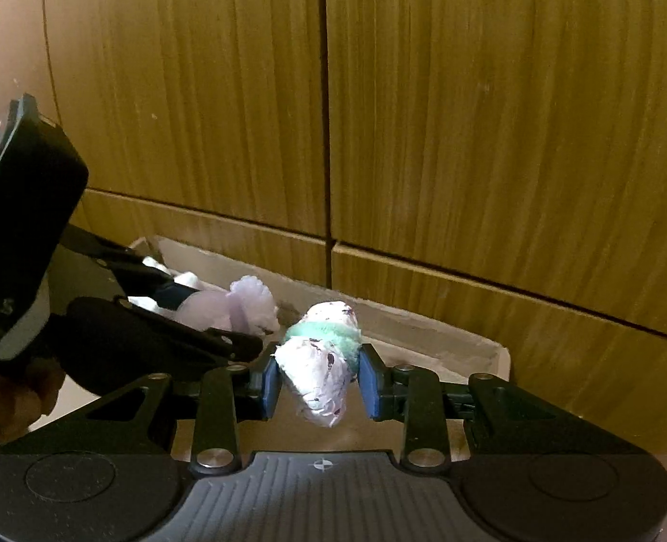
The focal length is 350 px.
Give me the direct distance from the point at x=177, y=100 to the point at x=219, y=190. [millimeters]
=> About 76 millimeters apart.
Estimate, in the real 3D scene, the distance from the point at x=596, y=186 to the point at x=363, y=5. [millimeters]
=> roughly 146 millimeters
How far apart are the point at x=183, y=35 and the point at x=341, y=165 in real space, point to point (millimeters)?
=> ~140 millimeters
